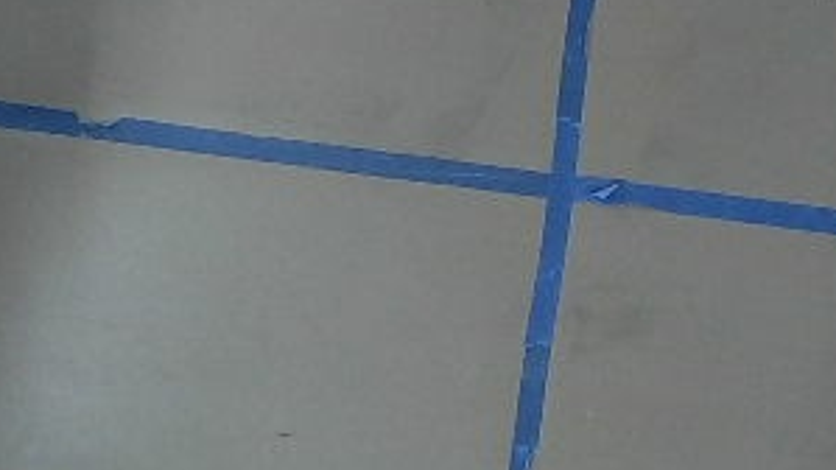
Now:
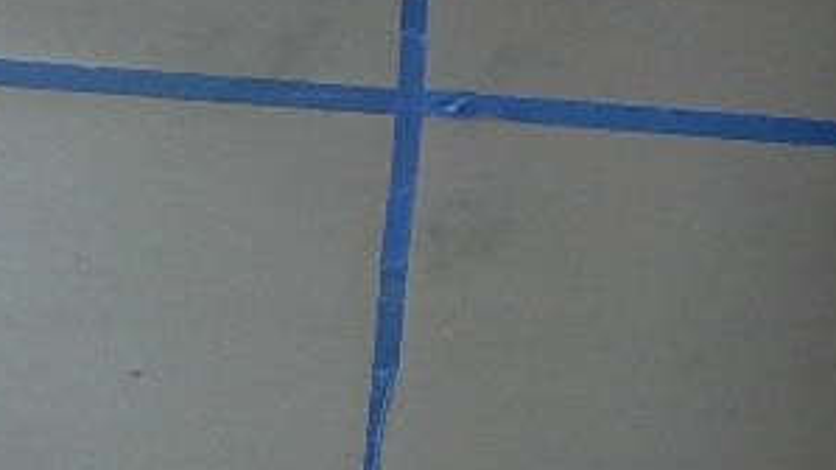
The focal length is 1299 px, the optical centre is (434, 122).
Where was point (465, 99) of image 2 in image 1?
[616, 186]
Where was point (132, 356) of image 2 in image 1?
[282, 418]
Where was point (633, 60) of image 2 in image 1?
[780, 157]
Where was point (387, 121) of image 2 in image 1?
[539, 204]
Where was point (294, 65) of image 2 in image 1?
[454, 145]
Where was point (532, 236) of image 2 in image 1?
[675, 324]
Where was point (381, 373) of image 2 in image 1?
[521, 450]
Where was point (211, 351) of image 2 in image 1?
[357, 417]
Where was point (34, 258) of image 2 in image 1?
[195, 317]
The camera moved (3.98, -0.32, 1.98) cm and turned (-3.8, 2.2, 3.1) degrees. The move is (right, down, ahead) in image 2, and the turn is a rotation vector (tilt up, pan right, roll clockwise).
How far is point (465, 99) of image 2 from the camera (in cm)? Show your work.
In image 1: (616, 186)
Lens distortion: small
Without the rotation = (616, 186) rotated by (3.8, -2.2, -3.1) degrees = (566, 91)
Parallax in x = 566 − 465 = 101 px
Pixels from centre = 566 − 434 = 132 px
Depth = (focal length × move right − pixels from centre × move ahead) / parallax = (1299 × 3.98 − 132 × 1.98) / 101 = (5170.02 − 261.36) / 101 = 4908.66 / 101 = 48.6 cm
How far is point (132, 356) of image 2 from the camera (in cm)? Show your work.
In image 1: (282, 418)
Lens distortion: small
Without the rotation = (282, 418) rotated by (3.8, -2.2, -3.1) degrees = (247, 339)
Parallax in x = 247 − 132 = 115 px
Pixels from centre = 247 − 434 = -187 px
Depth = (focal length × move right − pixels from centre × move ahead) / parallax = (1299 × 3.98 − (-187) × 1.98) / 115 = (5170.02 − (-370.26)) / 115 = 5540.28 / 115 = 48.2 cm
